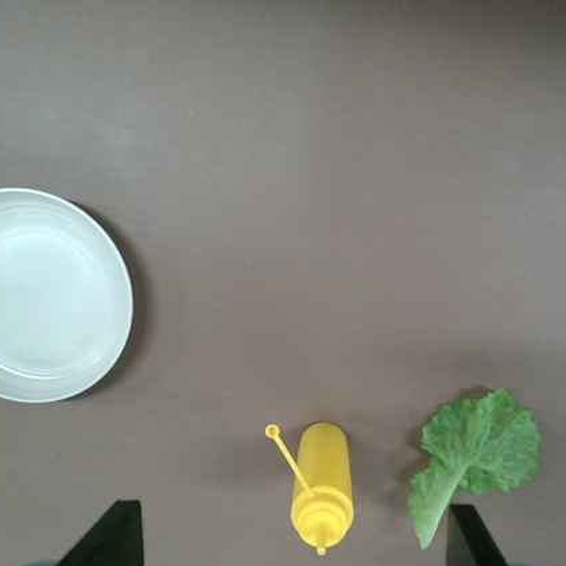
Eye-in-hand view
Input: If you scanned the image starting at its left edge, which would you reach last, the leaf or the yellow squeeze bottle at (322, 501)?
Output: the leaf
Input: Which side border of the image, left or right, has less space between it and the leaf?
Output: right
